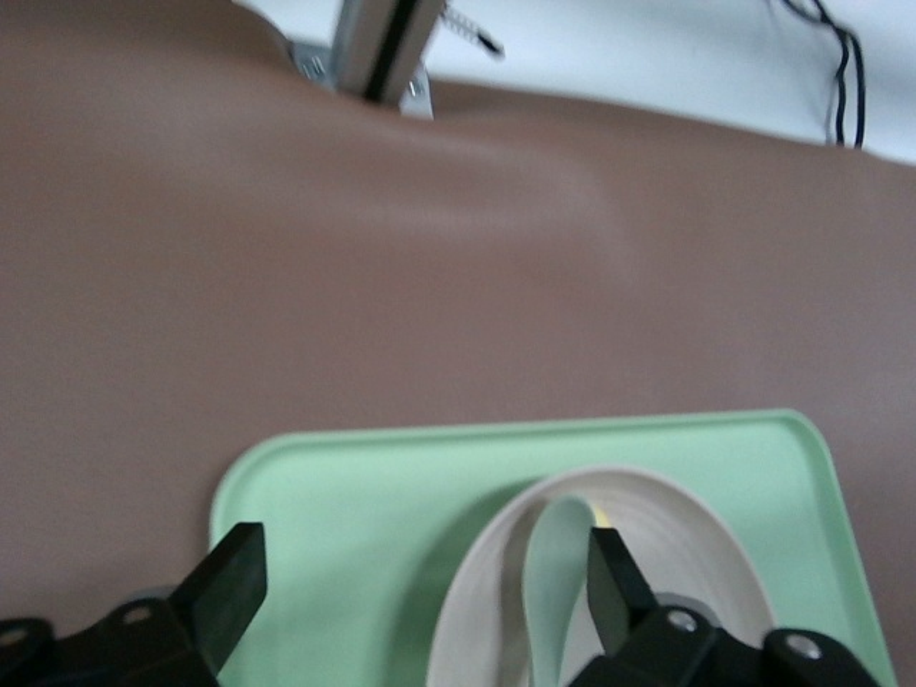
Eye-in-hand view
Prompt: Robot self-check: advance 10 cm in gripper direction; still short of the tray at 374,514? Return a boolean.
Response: False

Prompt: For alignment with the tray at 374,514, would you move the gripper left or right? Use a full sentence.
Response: Compared with the jaws, the tray at 374,514 is off to the left.

